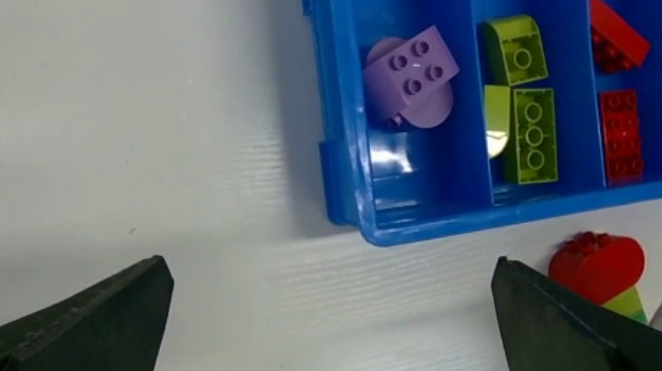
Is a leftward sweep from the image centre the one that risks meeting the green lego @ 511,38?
no
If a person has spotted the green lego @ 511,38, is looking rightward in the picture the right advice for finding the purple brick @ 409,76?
no
